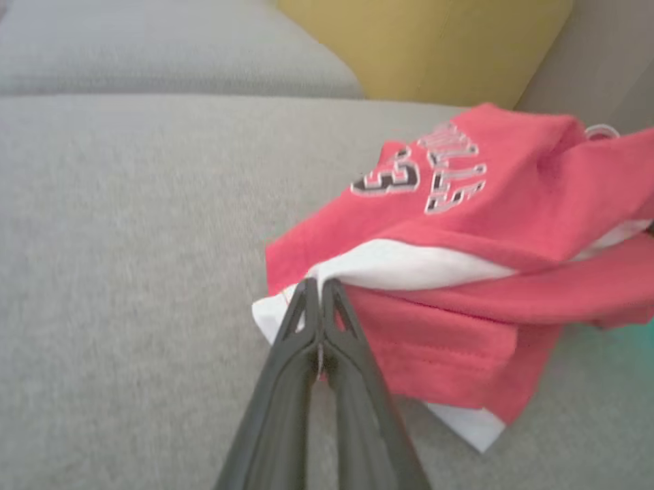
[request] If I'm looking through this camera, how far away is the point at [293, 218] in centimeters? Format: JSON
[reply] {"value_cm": 18.2}
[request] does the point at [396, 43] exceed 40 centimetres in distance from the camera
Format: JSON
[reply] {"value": true}
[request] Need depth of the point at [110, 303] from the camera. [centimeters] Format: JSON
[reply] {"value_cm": 12.6}
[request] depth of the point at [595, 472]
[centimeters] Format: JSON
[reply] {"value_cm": 13.4}
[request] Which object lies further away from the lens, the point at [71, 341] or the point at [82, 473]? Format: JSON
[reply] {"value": "point at [71, 341]"}
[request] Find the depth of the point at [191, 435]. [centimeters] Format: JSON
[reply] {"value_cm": 10.4}
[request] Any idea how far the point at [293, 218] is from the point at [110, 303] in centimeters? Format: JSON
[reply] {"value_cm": 9.4}
